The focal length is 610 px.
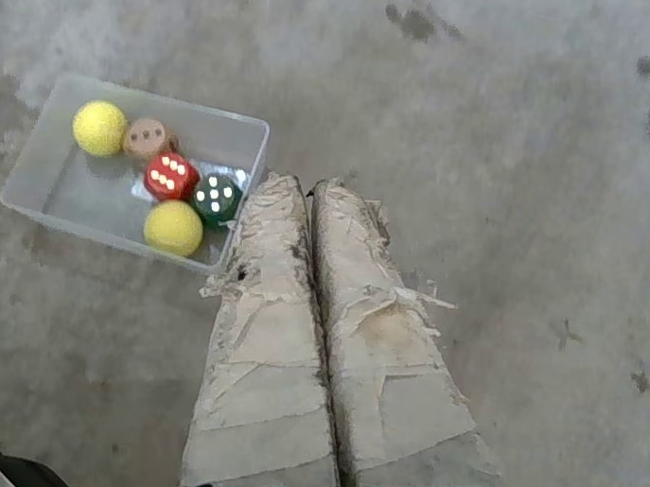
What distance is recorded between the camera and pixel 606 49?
80.0 centimetres

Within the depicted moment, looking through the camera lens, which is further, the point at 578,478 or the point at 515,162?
the point at 515,162

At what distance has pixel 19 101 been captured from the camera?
30.06 inches

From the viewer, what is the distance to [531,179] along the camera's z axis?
73.7 centimetres

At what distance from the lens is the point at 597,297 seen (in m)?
0.694

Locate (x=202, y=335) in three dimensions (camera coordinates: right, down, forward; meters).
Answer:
(-0.138, 0.103, 0.672)

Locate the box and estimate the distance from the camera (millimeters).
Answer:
(71, 197), 720 millimeters

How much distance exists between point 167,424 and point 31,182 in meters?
0.347

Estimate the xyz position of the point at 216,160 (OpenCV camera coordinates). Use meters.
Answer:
(-0.134, -0.101, 0.735)

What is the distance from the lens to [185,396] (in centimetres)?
64.9

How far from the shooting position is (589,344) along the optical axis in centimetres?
67.7

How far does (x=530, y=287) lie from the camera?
2.279 feet

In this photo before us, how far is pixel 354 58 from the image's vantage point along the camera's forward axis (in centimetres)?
79.0

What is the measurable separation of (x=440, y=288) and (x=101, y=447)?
1.326 ft

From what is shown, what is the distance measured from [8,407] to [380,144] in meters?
0.524

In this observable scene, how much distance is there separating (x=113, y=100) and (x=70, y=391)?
1.133ft
